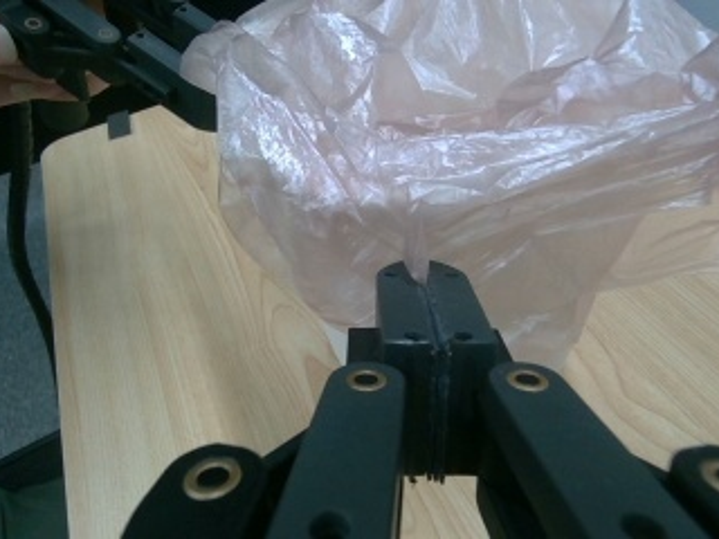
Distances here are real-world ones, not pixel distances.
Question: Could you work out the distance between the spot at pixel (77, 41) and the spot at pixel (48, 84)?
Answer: About 7.0 cm, straight-line.

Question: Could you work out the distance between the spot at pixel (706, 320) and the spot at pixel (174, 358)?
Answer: About 28.6 cm, straight-line.

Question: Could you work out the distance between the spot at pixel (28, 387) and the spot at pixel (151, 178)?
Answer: About 87.4 cm, straight-line.

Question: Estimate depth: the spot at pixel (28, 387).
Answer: 102.8 cm.

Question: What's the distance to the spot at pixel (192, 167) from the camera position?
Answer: Its depth is about 40.5 cm.

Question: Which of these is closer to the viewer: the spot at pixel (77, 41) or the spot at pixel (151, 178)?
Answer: The spot at pixel (77, 41), it seems.

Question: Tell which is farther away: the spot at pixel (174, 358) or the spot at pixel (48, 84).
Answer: The spot at pixel (174, 358) sits farther back.

